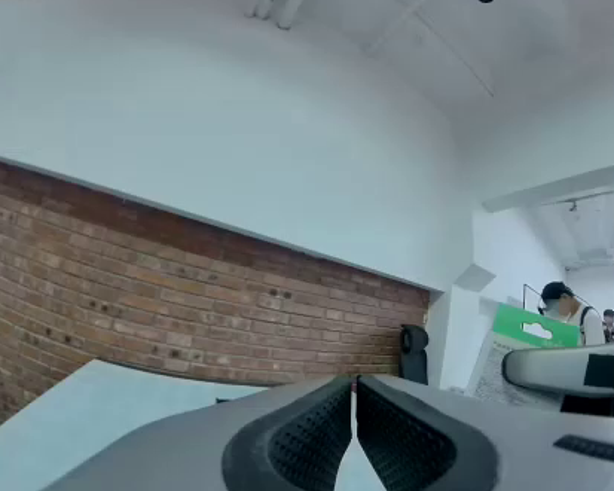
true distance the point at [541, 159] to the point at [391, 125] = 1.096 m
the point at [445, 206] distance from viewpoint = 1.477 m
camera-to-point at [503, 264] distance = 1.752 m
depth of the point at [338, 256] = 1.068 m
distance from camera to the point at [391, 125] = 1.396 m
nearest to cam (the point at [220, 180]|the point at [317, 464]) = The point at [317, 464]
